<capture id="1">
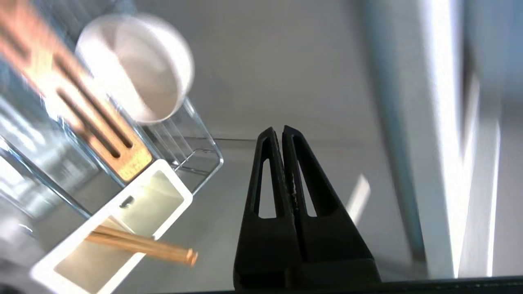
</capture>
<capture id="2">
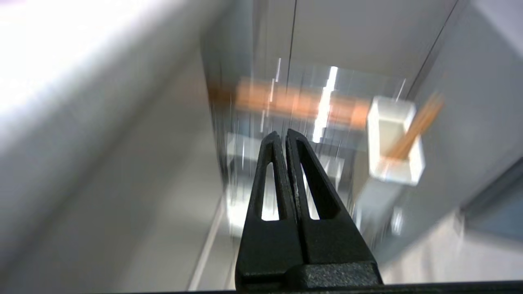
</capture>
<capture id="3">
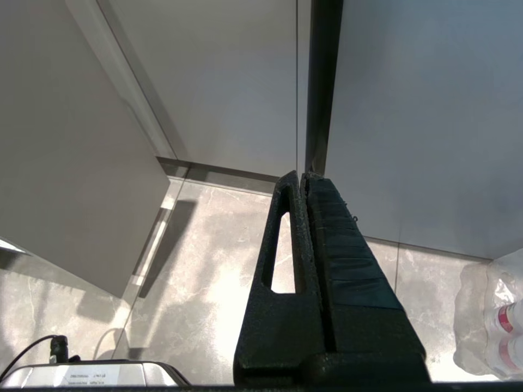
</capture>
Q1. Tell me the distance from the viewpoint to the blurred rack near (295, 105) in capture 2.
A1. Around 20.4 inches.

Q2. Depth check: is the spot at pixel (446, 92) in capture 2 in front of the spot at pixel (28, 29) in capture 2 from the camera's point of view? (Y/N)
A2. N.

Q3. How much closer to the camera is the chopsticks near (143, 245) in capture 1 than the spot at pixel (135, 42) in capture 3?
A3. 9.9 inches.

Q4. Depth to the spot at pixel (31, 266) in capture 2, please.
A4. Around 5.6 inches.

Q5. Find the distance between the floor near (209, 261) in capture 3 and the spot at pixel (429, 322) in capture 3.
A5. Around 19.2 inches.

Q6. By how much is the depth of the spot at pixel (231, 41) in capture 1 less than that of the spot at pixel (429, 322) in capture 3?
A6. 13.6 inches.

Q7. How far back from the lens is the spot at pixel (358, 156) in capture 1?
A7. Around 15.6 inches.

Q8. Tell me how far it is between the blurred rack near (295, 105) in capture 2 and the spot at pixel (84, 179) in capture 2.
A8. Around 16.1 inches.

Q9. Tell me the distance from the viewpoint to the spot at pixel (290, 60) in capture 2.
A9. Around 26.3 inches.

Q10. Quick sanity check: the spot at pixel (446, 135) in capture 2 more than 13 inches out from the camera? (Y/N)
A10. Y.

